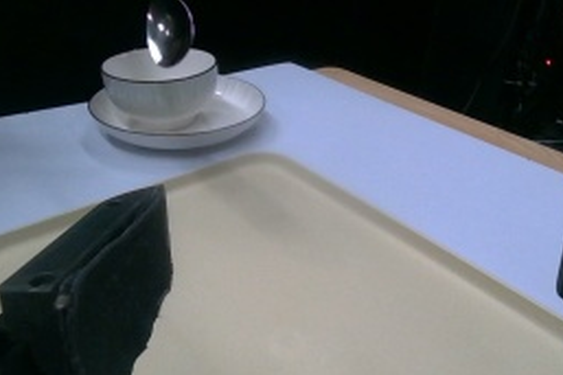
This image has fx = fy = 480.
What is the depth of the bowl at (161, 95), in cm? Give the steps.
Physical size ≈ 10.0 cm
Edges: (106, 89), (213, 89)
Apparent size = 213 - 106 = 107 px
Distance = focal length · physical size / apparent size = 480 · 10.0 / 107 = 44.9 cm
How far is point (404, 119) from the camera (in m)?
0.572
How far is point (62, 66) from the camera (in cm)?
75.5
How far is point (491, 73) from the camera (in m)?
1.555
